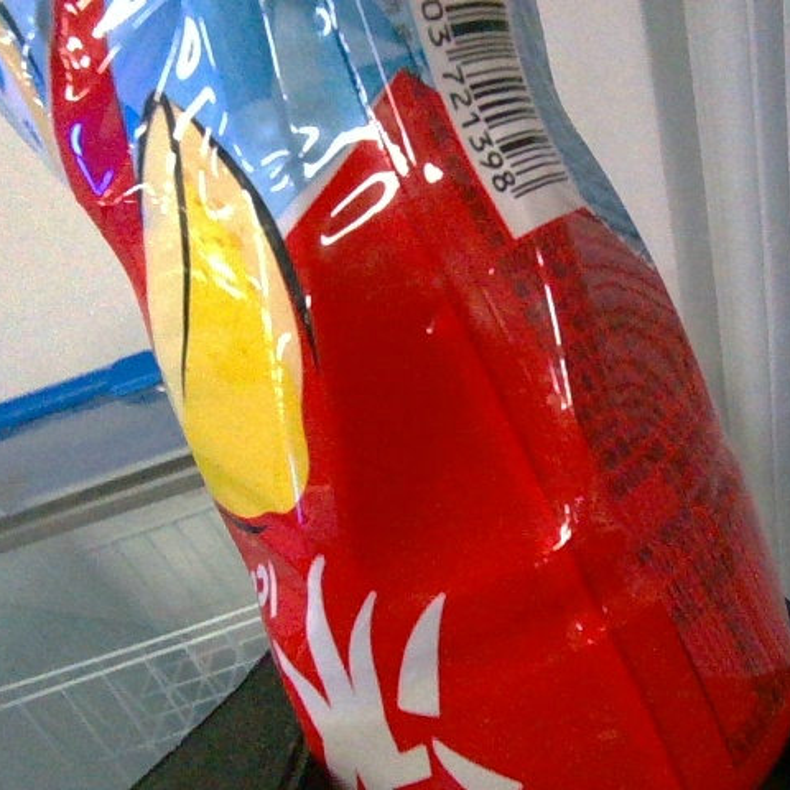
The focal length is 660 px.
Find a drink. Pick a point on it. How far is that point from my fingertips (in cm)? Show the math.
Where the fingertips would meet: pixel (534, 550), depth ≈ 10.0 cm
Drink: pixel (499, 543), depth ≈ 5.9 cm
Forward = object depth − fingertip depth = 5.9 − 10.0 = -4.1 cm
Right of the fingertips ≈ -0.6 cm
Down from the fingertips ≈ -1.0 cm
Total distance = √(forward² + right² + down²) = √((-4.1)² + (-0.6)² + (-1.0)²) = 4.3 cm
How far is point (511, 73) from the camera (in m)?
0.06
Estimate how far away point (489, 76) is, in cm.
6.2
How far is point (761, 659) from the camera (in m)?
0.07
